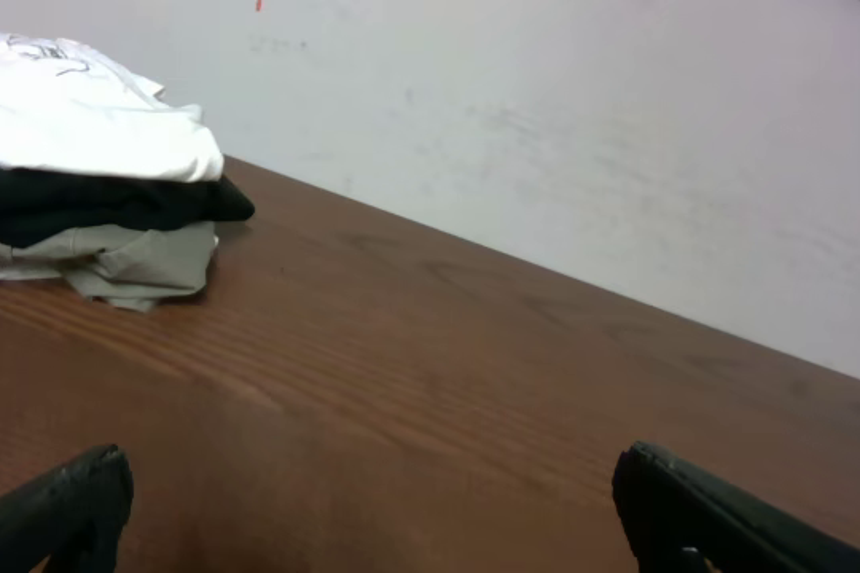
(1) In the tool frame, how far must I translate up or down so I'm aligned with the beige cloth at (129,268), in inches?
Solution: 2.3 inches down
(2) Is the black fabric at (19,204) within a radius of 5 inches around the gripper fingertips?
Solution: No
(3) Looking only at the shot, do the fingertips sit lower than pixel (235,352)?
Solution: Yes
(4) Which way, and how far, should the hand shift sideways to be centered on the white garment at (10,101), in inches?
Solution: 8.3 inches to the left
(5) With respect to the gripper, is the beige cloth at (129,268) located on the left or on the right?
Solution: Left
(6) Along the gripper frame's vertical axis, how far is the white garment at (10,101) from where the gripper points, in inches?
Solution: 1.6 inches up
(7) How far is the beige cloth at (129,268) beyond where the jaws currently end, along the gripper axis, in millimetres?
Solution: 222 millimetres
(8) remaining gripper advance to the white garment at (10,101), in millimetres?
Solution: 239 millimetres
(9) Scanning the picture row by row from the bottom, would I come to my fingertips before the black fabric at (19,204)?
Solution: Yes
